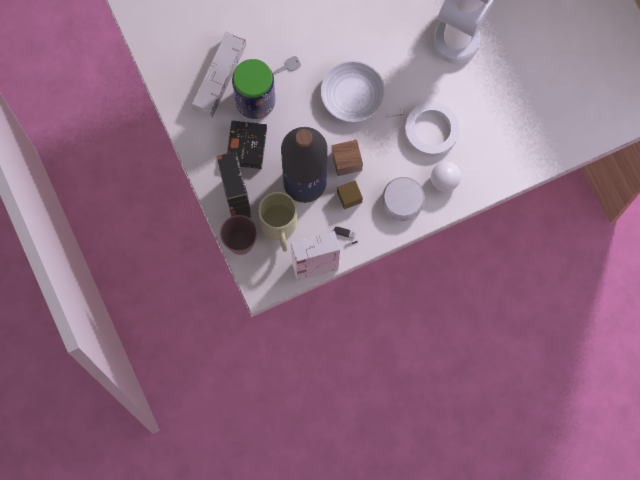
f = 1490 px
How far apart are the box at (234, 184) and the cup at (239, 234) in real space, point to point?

about 0.19 m

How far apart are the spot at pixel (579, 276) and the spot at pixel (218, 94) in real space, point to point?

about 1.33 m

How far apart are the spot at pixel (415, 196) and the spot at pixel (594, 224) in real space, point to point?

about 1.12 m

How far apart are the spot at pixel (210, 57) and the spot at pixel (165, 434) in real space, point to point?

about 1.16 m

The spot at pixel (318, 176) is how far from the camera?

about 2.86 m

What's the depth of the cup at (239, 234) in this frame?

about 3.00 m

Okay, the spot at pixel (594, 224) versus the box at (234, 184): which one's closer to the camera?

the box at (234, 184)

